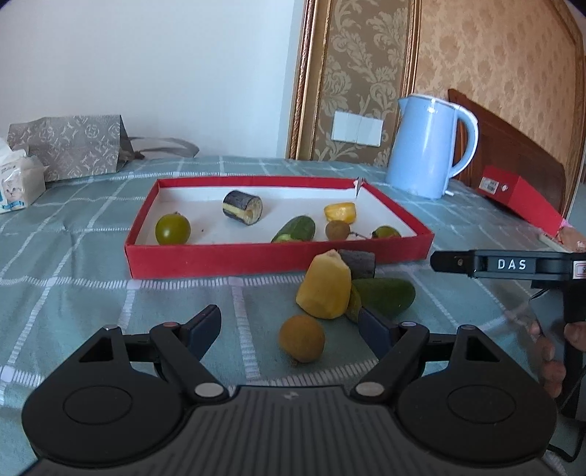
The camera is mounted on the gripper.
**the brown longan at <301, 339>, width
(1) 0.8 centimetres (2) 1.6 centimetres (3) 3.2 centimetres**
3

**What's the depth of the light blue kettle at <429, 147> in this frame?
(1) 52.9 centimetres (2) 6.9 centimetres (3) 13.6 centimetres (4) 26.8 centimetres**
1

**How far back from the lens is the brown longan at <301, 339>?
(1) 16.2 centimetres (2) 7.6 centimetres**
1

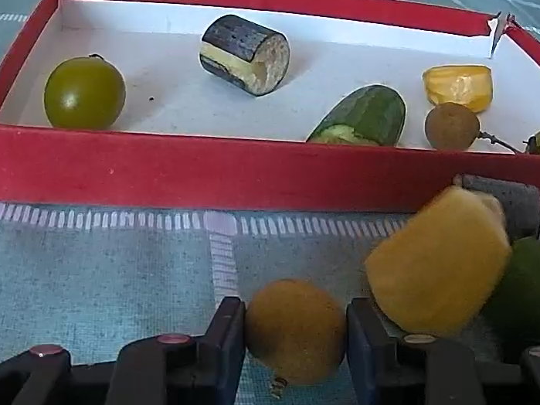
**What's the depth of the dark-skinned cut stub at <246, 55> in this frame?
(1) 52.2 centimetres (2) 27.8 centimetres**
2

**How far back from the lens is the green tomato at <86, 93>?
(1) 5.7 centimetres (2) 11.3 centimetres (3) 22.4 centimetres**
3

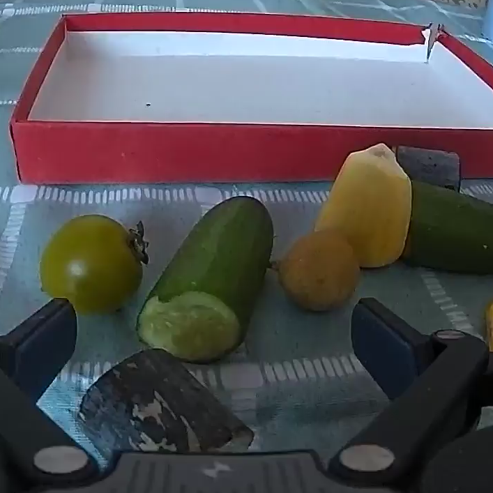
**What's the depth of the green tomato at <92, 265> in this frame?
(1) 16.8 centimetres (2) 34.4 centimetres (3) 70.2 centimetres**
1

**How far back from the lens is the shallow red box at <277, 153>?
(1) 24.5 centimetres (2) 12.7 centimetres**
1

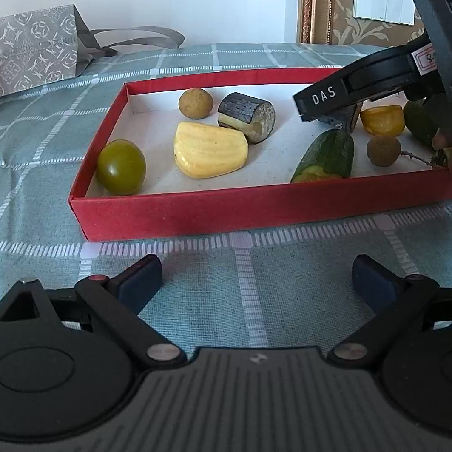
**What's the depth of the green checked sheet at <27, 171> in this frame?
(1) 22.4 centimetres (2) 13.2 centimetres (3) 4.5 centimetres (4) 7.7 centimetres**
1

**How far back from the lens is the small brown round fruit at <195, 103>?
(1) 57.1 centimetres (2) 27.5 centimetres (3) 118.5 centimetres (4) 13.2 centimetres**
2

